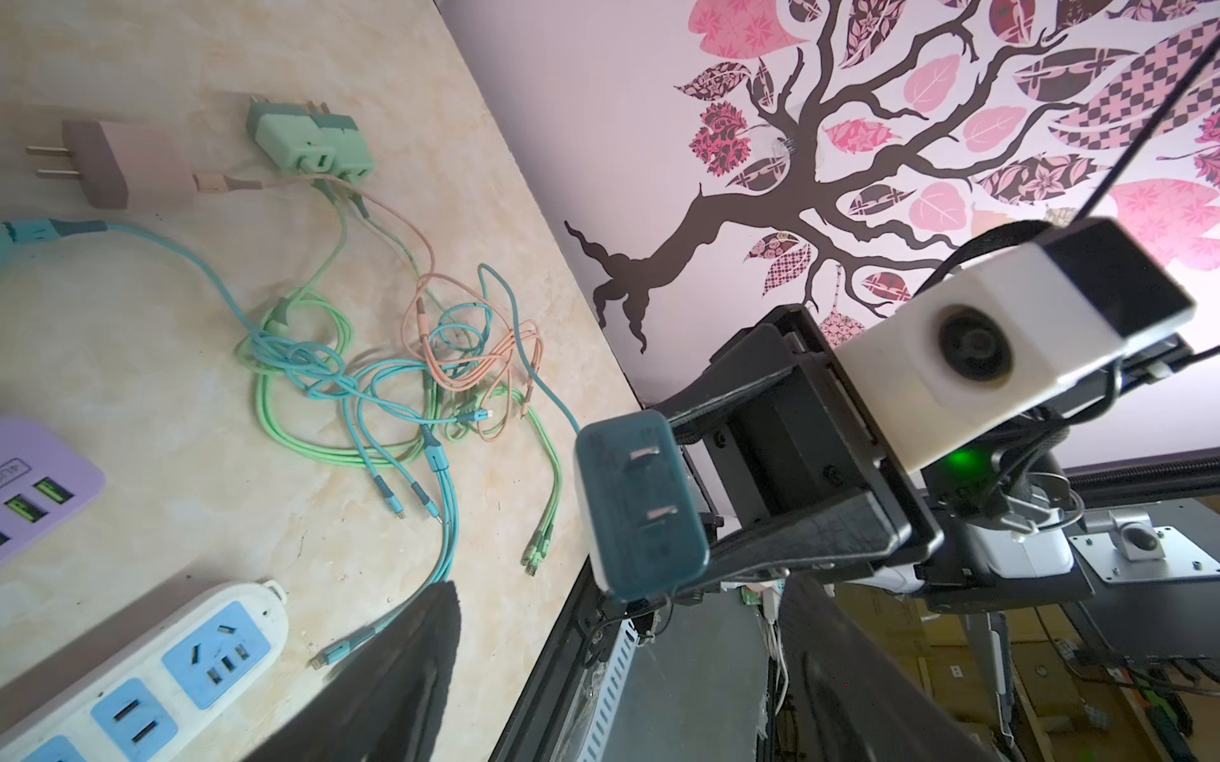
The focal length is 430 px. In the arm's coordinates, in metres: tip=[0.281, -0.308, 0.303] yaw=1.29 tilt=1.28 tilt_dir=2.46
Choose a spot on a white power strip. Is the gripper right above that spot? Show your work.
White power strip: pixel (142, 705)
Where the gripper would land: (210, 656)
Error right in the image ≈ -0.018 m
Error up in the image ≈ -0.018 m
Image right, in the arm's axes = (cos(yaw), sin(yaw)) = (cos(1.29), sin(1.29)) = (0.277, 0.961)
Image up, in the arm's axes = (-sin(yaw), cos(yaw)) = (-0.961, 0.277)
Move = error right × image right + error up × image up = -0.018 × (0.277, 0.961) + (-0.018) × (-0.961, 0.277) = (0.012, -0.022) m
Goal = tip + move = (0.281, -0.308) + (0.012, -0.022) = (0.293, -0.330) m
Length of the move = √(0.012² + (-0.022)²) = 0.025 m
Lined up (within 0.02 m)? 0.025 ≥ 0.02, so no
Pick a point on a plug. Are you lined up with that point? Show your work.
Plug: pixel (129, 165)
Where the gripper would land: (210, 656)
Error right in the image ≈ -0.142 m
Error up in the image ≈ 0.223 m
Image right, in the arm's axes = (cos(yaw), sin(yaw)) = (cos(1.29), sin(1.29)) = (0.277, 0.961)
Image up, in the arm's axes = (-sin(yaw), cos(yaw)) = (-0.961, 0.277)
Move = error right × image right + error up × image up = -0.142 × (0.277, 0.961) + 0.223 × (-0.961, 0.277) = (-0.254, -0.075) m
Goal = tip + move = (0.281, -0.308) + (-0.254, -0.075) = (0.027, -0.383) m
Length of the move = √((-0.254)² + (-0.075)²) = 0.265 m
Lined up (within 0.02 m)? 0.265 ≥ 0.02, so no
